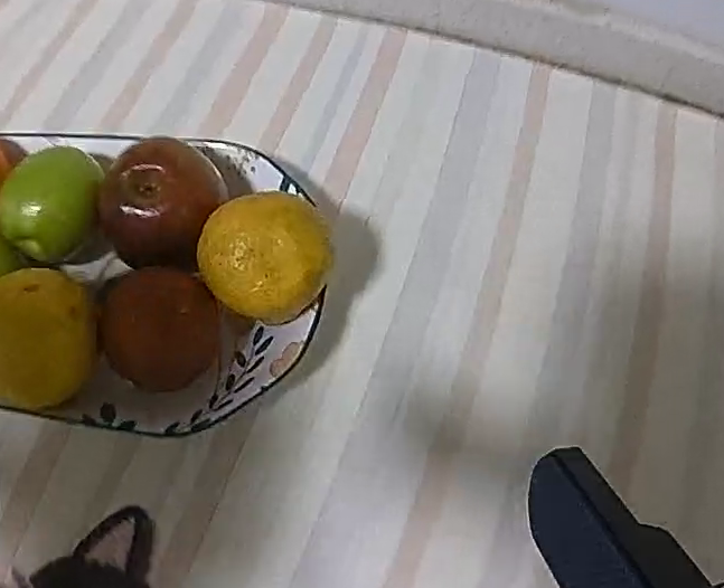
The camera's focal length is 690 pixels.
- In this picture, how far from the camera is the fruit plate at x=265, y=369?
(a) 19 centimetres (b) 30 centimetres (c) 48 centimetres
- b
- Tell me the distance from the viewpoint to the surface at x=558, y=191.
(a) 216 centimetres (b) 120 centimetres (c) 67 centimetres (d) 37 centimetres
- d
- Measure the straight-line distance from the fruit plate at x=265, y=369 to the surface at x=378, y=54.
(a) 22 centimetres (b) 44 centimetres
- a
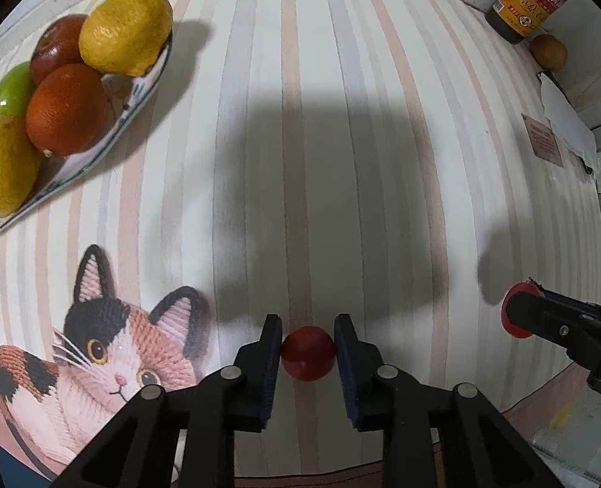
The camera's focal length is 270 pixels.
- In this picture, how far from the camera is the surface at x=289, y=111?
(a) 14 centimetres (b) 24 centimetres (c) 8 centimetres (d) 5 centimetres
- a
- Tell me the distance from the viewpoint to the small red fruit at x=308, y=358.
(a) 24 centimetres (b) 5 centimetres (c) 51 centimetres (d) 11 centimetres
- d
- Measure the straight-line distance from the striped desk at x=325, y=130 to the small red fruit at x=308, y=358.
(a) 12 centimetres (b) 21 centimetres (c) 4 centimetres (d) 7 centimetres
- a
